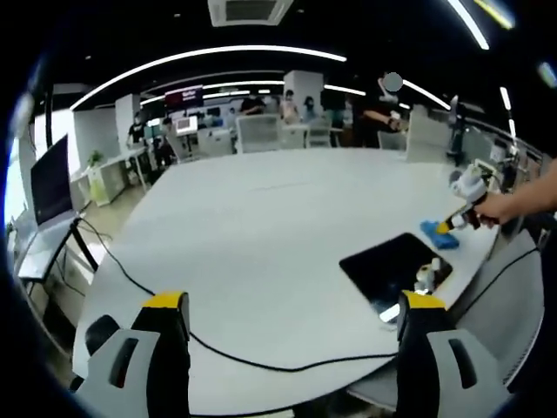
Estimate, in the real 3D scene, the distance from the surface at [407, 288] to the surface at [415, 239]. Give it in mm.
167 millimeters
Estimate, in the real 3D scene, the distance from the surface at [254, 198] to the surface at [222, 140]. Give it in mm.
2512 millimeters
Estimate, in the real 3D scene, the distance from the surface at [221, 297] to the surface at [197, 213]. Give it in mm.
304 millimeters
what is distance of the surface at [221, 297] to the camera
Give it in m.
0.260 meters
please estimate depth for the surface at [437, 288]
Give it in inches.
9.5 inches
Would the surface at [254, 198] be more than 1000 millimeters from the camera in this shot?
nope
